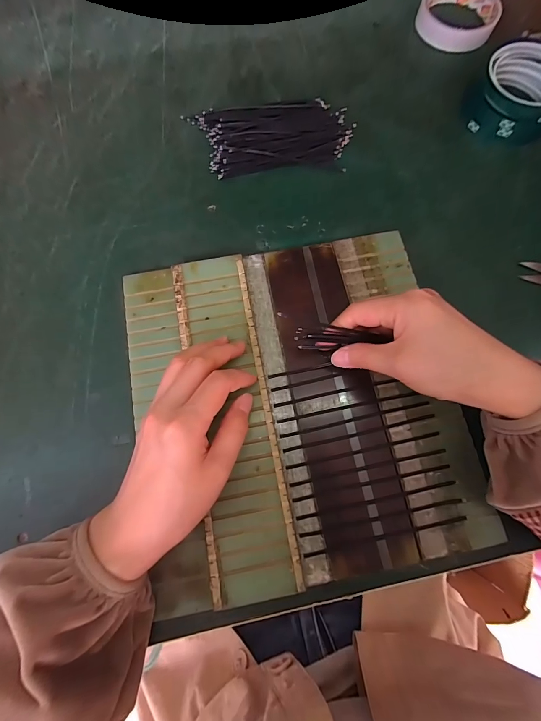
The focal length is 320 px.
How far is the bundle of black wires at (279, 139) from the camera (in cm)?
33.5
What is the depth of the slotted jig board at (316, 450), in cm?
26.5
